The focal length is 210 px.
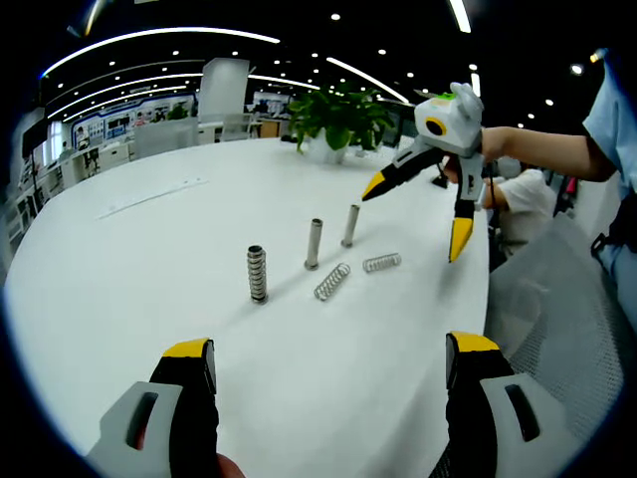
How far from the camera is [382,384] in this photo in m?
0.135

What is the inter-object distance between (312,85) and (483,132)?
6.779 m

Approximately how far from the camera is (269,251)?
25.6 centimetres

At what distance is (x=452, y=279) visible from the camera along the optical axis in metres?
0.263

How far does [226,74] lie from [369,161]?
5.203 m

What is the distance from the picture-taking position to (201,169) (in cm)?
49.8

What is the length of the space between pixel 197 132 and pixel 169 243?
122.9cm

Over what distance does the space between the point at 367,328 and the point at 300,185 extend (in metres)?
0.368

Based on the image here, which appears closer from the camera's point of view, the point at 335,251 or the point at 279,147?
the point at 335,251

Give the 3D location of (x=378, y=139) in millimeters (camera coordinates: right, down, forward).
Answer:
(189, -376, 700)

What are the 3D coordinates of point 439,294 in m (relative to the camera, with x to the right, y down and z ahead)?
(0.141, 0.066, 0.234)

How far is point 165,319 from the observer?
0.471ft

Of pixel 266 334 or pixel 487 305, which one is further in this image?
pixel 487 305

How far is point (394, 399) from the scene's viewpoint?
124 mm

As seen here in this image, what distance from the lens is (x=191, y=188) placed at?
384 mm

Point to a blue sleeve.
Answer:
[612, 111]

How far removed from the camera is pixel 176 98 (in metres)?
3.672
